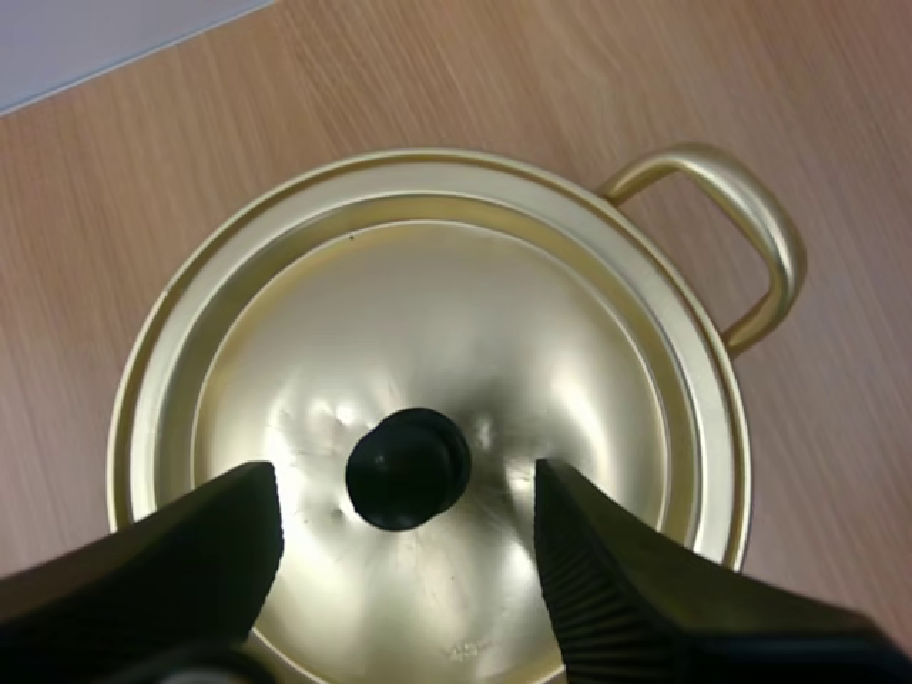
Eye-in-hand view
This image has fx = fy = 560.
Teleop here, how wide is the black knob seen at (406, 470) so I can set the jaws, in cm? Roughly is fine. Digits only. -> 3
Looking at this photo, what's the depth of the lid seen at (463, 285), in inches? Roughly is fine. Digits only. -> 6
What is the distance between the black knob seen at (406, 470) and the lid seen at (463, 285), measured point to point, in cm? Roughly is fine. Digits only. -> 6
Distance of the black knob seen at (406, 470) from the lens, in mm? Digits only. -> 120
